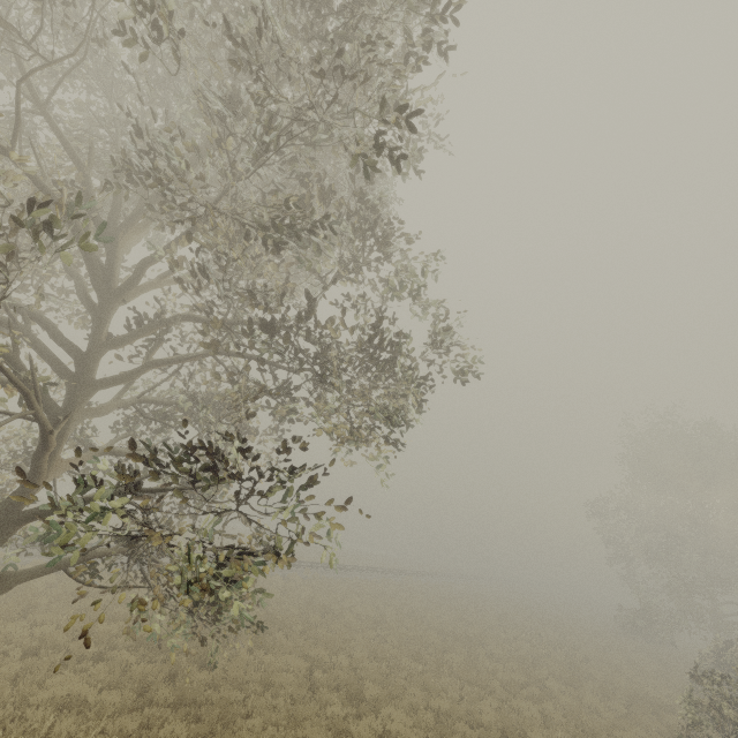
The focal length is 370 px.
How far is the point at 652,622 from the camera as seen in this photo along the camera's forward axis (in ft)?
93.4

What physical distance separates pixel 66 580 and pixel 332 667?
37.6 feet

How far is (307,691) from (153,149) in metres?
13.4

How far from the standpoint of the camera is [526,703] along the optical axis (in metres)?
12.6

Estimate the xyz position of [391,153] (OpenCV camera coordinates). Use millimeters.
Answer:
(272, -2602, 4465)

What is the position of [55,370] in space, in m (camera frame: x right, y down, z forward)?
(-6.65, 0.04, 7.84)

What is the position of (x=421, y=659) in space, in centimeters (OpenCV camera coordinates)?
(214, 1184, 1507)

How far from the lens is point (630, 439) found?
34.8 meters

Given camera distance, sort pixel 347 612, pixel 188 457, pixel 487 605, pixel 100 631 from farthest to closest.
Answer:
pixel 487 605 → pixel 347 612 → pixel 100 631 → pixel 188 457

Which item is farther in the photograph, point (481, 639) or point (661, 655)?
point (661, 655)

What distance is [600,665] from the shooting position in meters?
20.2

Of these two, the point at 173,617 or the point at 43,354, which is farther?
the point at 173,617

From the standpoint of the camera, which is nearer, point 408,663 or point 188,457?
point 188,457

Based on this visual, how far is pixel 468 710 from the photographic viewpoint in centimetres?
1198

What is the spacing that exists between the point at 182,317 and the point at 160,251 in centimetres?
154

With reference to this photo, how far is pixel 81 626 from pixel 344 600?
15.1 m

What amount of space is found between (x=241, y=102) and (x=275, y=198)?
2.84 metres

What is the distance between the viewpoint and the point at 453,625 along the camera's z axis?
73.0 ft

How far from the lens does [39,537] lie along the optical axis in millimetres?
4641

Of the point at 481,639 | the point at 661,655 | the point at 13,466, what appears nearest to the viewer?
the point at 13,466

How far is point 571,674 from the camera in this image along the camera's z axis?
57.2 ft
